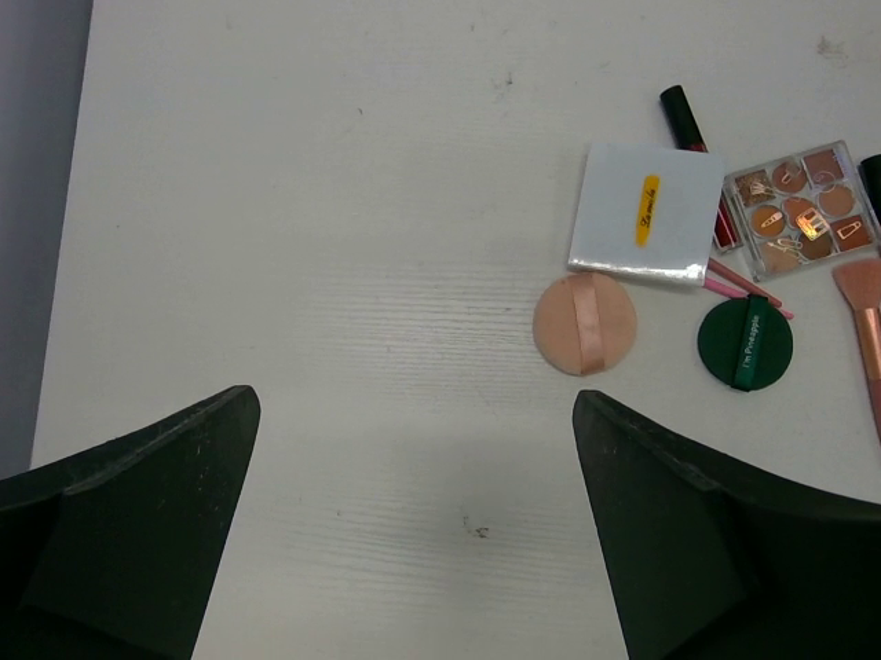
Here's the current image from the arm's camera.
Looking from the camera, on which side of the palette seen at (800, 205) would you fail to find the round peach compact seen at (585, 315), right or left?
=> right
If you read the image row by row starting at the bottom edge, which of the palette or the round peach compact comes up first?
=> the round peach compact
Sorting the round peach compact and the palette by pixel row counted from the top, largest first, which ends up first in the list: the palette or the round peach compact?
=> the round peach compact
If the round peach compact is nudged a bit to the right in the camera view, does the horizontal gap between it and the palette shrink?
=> yes
